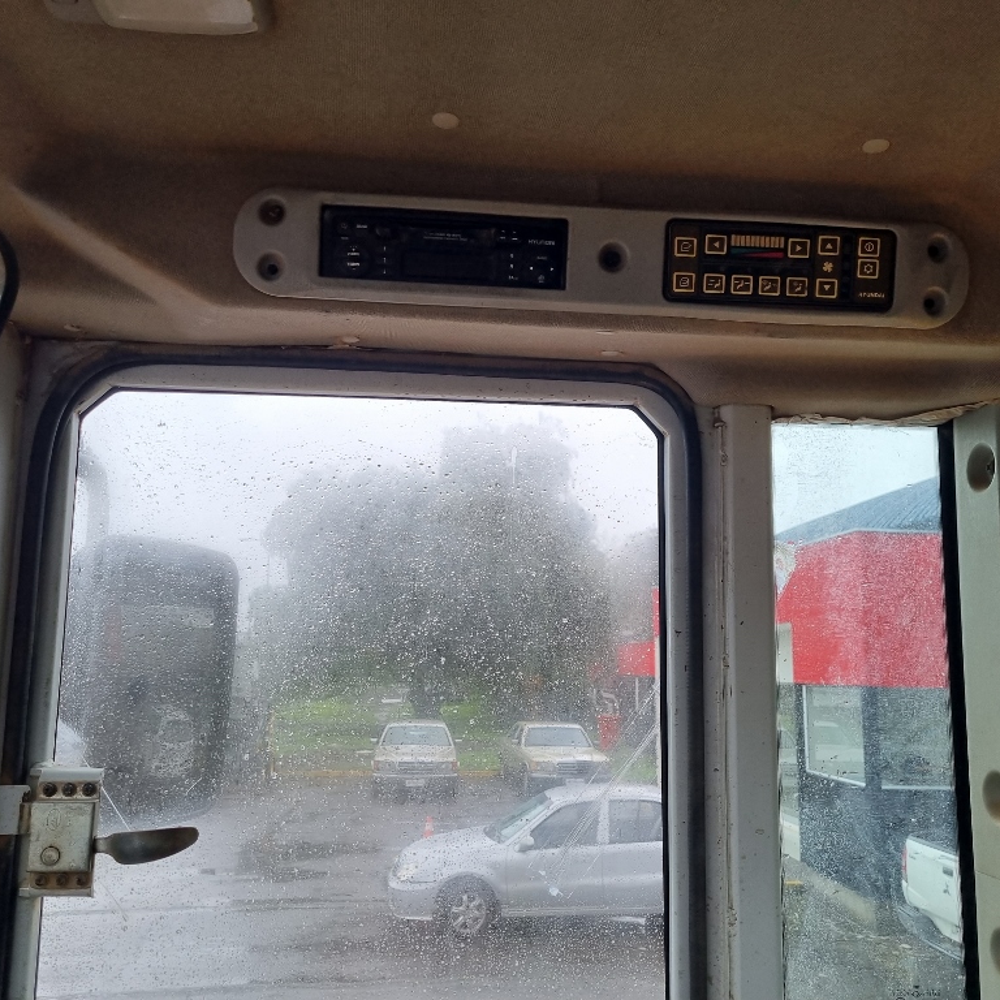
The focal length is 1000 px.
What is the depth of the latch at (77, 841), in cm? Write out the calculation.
Endpoints: (21, 830), (198, 830)
Real size ≈ 13.0 cm
Size in pixels = 198 − 21 = 177 px
Depth = focal length × real size ÷ size in pixels = 1000 × 13.0 ÷ 177 = 73.4 cm
